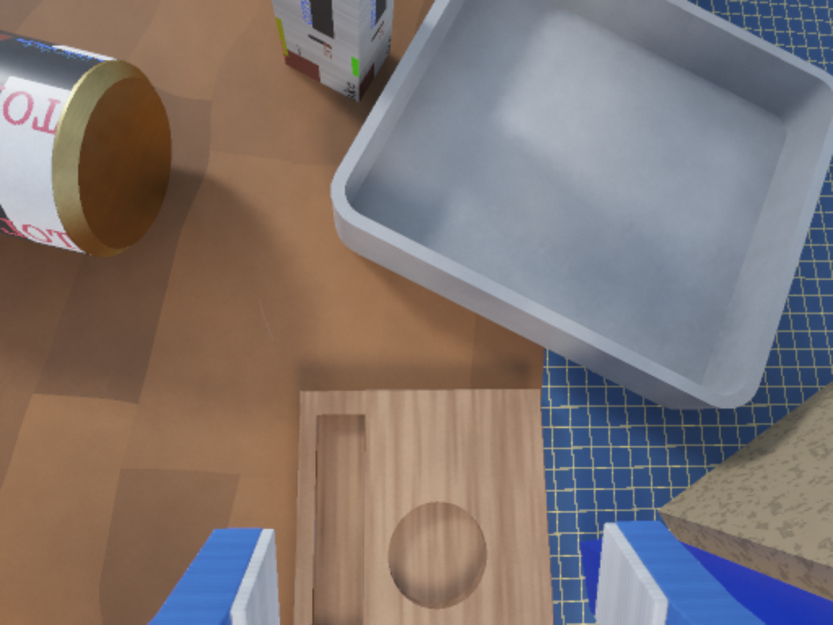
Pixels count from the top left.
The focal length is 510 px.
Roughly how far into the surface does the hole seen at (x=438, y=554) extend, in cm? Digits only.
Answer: 0.6
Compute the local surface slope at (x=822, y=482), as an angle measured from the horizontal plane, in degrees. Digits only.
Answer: 90
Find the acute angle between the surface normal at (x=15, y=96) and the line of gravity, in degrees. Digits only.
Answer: 1
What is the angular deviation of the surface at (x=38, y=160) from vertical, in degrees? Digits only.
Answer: 61
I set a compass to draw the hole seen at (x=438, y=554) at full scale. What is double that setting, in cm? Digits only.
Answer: 3.6
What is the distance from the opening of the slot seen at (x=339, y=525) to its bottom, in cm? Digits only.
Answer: 0.6
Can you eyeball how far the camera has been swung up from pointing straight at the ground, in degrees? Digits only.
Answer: 13
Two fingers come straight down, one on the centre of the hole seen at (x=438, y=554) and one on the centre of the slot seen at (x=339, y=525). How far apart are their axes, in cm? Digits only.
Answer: 3.7
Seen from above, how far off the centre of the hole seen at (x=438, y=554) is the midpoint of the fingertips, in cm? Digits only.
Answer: 2.0
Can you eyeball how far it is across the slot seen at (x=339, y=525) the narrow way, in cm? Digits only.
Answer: 1.8
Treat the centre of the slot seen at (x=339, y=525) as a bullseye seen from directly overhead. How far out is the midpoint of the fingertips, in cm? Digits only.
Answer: 2.5
